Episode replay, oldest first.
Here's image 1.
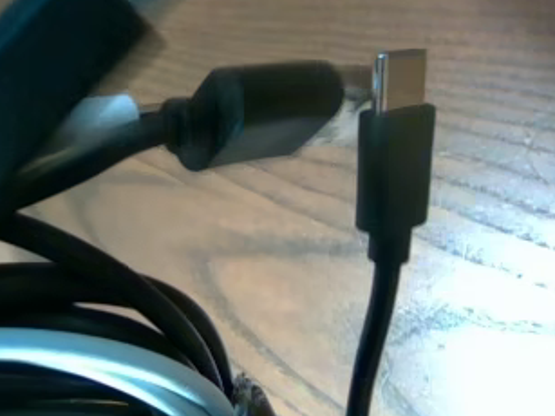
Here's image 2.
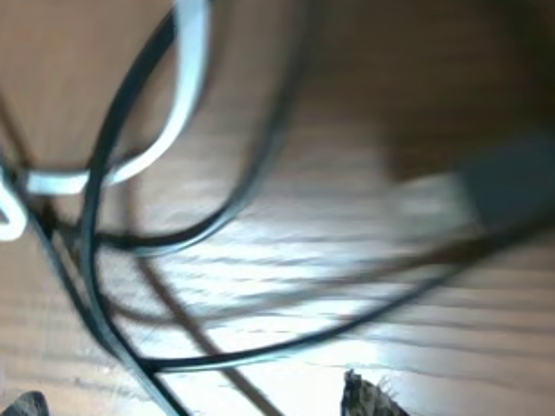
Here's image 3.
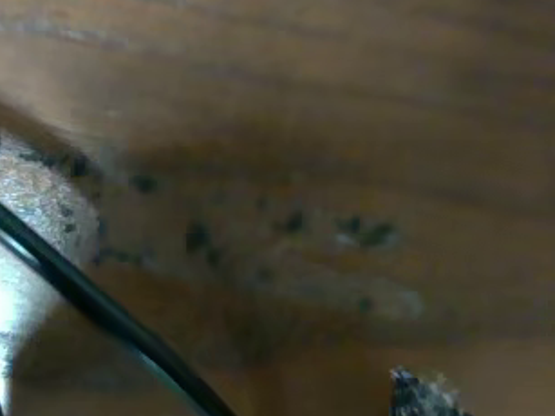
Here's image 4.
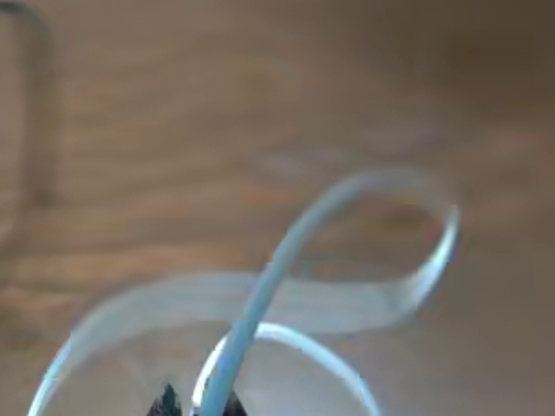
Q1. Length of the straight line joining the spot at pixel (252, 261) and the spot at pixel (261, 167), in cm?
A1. 4.4

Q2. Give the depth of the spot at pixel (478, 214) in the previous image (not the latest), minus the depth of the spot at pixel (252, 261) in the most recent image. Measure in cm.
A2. -17.2

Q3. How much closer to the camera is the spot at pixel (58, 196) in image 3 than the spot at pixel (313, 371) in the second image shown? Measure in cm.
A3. 5.4

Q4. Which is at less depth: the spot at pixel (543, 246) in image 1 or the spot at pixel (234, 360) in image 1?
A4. spot at pixel (543, 246) in image 1

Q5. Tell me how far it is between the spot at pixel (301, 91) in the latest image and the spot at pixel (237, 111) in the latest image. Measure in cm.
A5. 3.1

